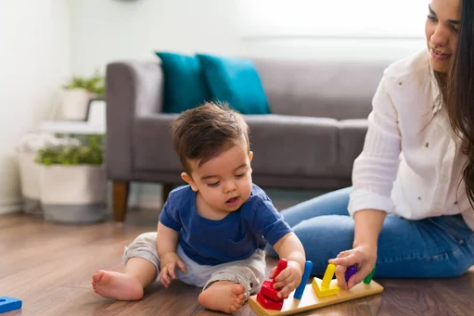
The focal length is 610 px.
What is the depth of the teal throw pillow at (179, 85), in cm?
267.8
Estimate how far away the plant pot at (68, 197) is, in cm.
251.8
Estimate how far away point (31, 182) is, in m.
2.709
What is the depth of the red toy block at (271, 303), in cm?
113.9
